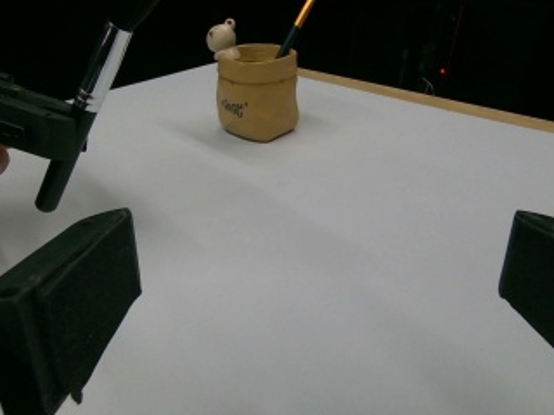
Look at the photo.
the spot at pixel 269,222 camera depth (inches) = 10.2
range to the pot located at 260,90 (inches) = 13.5
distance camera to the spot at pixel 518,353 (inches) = 6.6
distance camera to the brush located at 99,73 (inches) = 7.3
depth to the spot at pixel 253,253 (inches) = 9.2
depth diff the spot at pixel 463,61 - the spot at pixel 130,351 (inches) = 58.8
